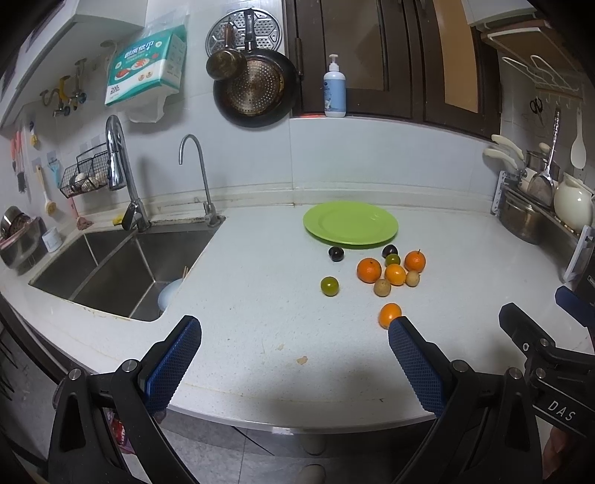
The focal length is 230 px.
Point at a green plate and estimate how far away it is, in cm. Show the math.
Position in the image: (350, 223)
Endpoints: (302, 219), (398, 228)
Span in the image = √((398 − 302)² + (228 − 219)²) = 96 px
Real span ≈ 21.2 cm
Distance from the camera = focal length × real span ÷ span in the image = 230 × 21.2 ÷ 96 = 50.8 cm
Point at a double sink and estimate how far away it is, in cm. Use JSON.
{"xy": [112, 268], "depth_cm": 49.7}
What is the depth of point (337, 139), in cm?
53.5
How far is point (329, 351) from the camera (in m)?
0.251
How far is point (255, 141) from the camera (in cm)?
55.0
